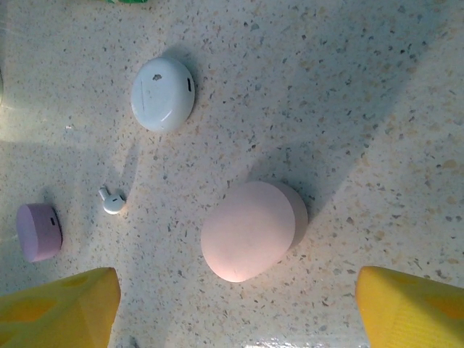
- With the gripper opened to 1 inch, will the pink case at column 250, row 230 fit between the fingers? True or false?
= False
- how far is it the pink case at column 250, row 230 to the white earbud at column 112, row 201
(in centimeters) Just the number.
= 13.8
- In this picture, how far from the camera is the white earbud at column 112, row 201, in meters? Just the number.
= 0.226
